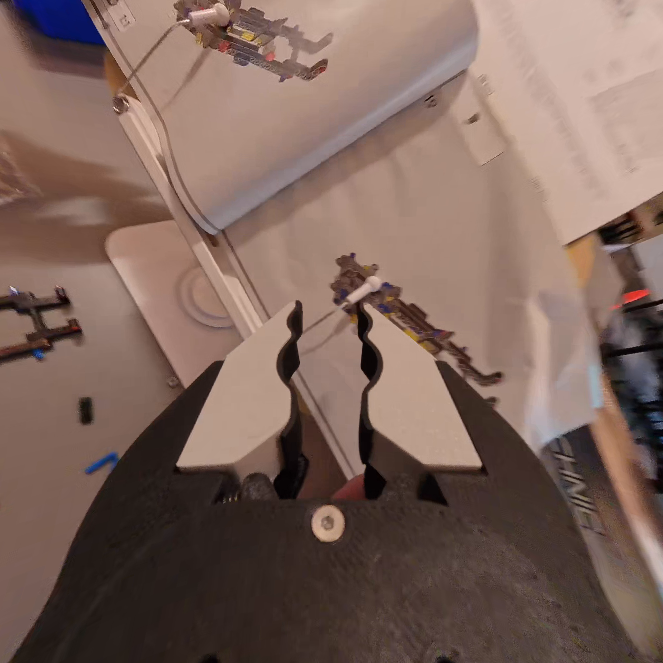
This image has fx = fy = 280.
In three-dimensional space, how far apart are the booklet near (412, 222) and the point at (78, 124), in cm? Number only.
42.8

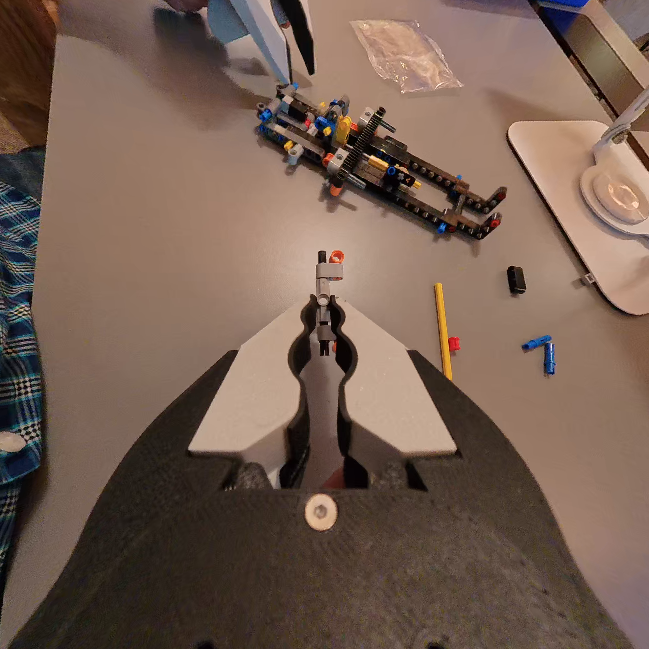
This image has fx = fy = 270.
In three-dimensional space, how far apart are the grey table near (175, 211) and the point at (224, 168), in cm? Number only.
5.1

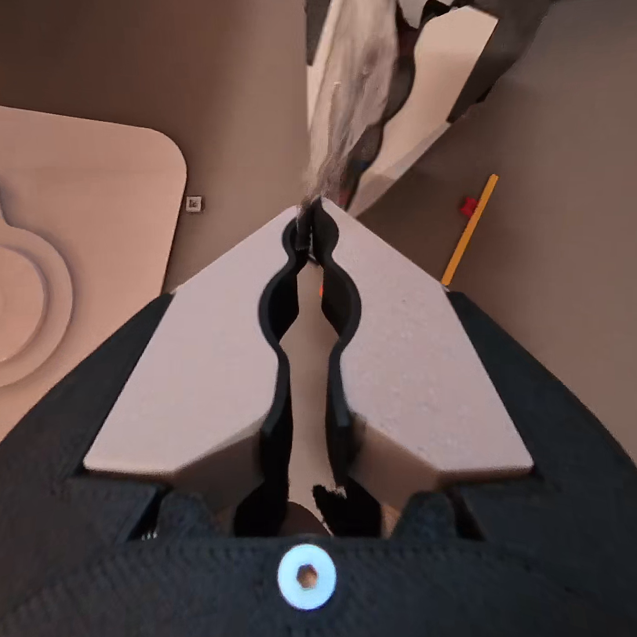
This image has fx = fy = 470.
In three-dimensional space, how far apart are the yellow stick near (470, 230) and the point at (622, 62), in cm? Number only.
15.1

